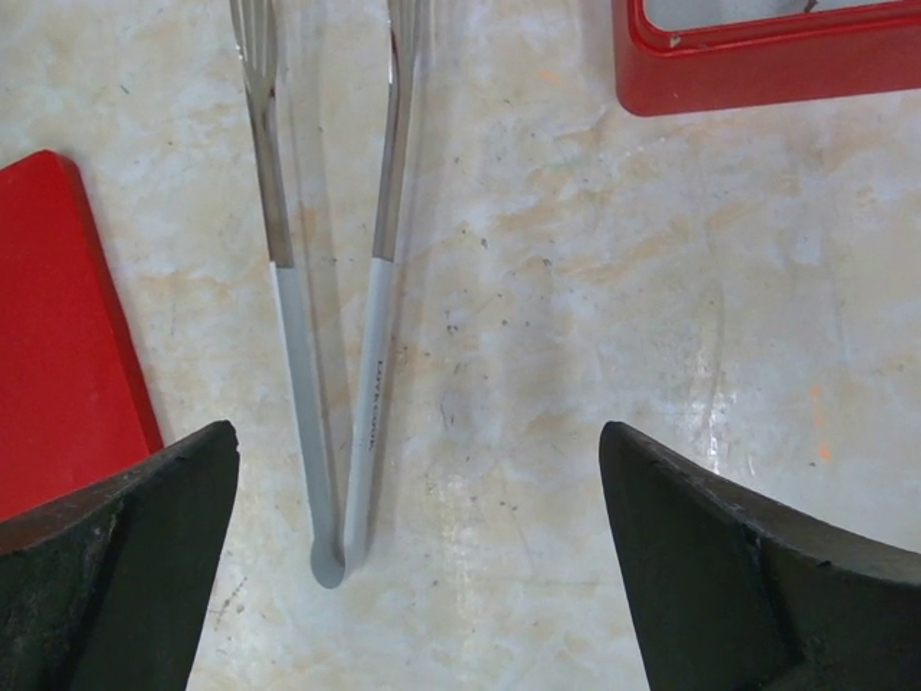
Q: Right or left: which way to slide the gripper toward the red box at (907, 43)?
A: Right
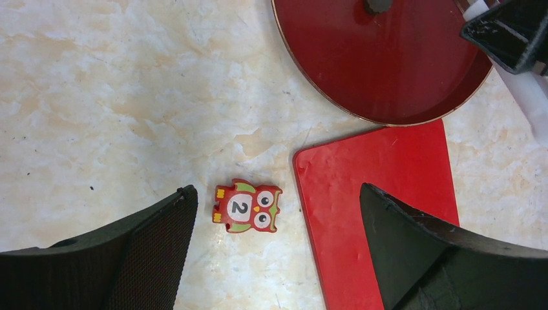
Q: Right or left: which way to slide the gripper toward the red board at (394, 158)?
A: Right
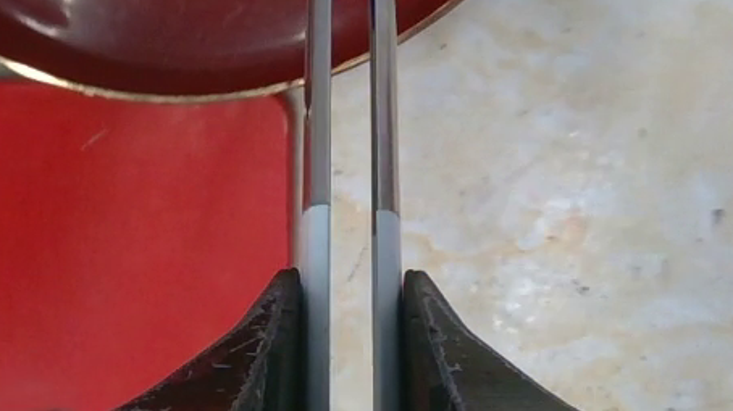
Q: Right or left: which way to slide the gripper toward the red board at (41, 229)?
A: Left
